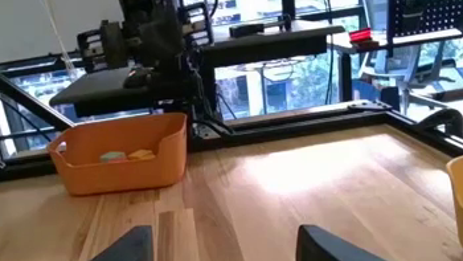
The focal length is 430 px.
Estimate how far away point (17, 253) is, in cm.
50.5
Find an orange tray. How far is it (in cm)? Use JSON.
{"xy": [148, 133], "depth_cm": 71.9}
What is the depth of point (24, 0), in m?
3.00
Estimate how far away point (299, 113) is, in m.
0.84
